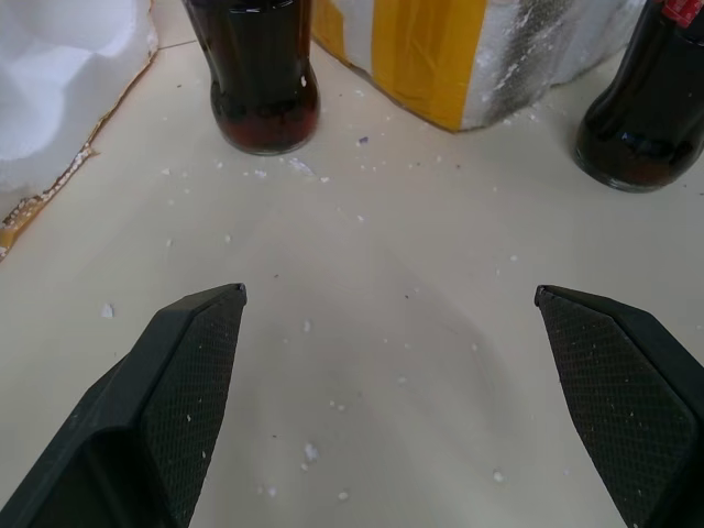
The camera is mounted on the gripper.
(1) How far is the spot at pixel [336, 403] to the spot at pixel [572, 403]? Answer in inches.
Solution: 3.4 inches
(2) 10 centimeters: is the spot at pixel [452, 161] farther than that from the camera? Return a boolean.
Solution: True
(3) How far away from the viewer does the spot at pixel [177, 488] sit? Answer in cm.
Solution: 6.5 centimeters
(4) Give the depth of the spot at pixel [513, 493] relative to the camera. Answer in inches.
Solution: 5.4 inches
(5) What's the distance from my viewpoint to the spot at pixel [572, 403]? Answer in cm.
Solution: 8.9 centimeters
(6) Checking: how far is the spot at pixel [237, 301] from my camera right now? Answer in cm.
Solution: 9.8 centimeters
